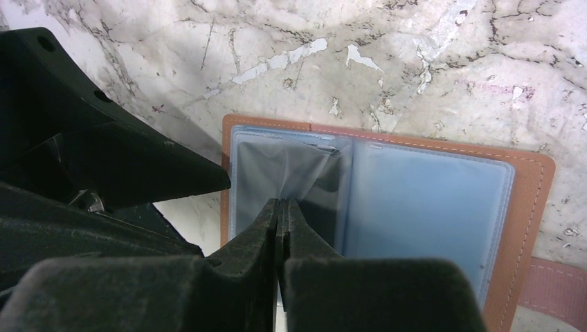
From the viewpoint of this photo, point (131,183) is 0.164 m away.
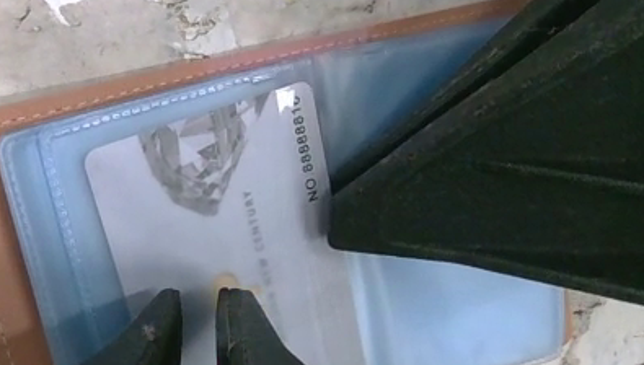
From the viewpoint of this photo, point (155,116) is 0.144 m away.
